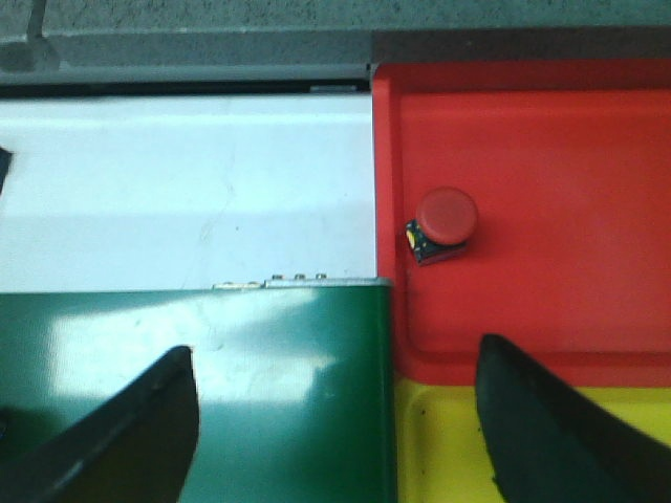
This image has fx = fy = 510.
From the lens, pixel (x=373, y=353) is about 0.307 m away.
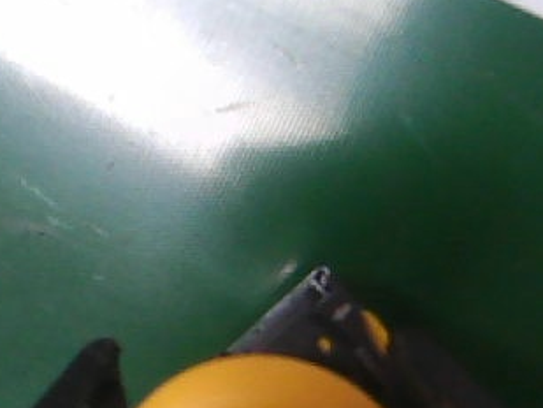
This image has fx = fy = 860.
From the lens, pixel (x=55, y=340) is about 0.189 m away.
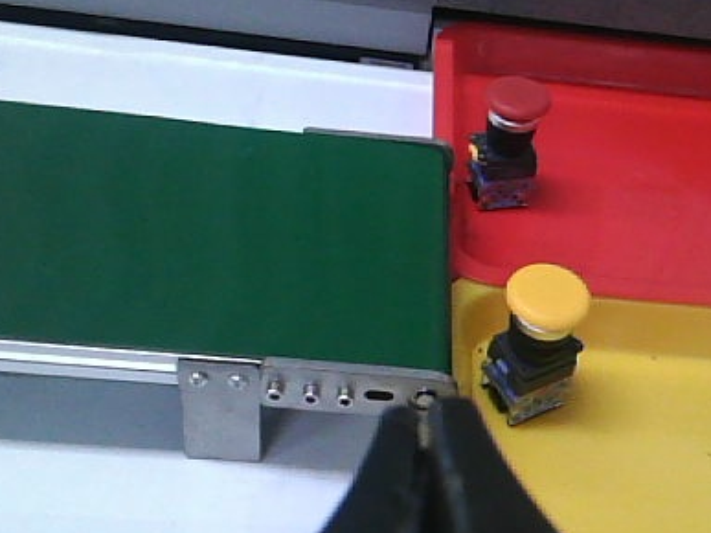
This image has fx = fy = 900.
From the lens, pixel (x=344, y=357) is about 0.372 m away.
